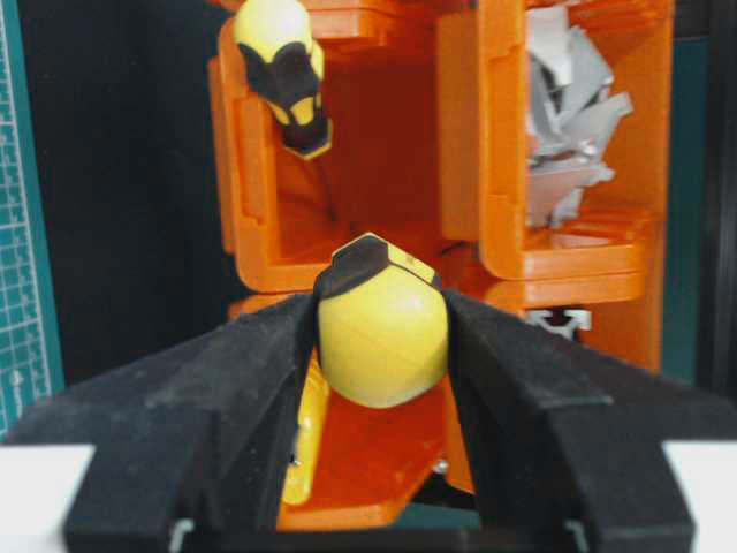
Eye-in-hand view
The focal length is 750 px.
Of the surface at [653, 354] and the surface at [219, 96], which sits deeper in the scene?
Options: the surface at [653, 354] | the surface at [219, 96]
the surface at [653, 354]
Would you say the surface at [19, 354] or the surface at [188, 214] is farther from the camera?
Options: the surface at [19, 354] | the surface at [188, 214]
the surface at [188, 214]
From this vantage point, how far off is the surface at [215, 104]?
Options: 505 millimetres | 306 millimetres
306 millimetres
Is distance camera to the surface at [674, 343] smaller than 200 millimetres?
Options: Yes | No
No
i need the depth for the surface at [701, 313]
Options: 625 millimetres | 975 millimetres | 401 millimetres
401 millimetres
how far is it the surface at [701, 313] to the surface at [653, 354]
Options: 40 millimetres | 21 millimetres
40 millimetres
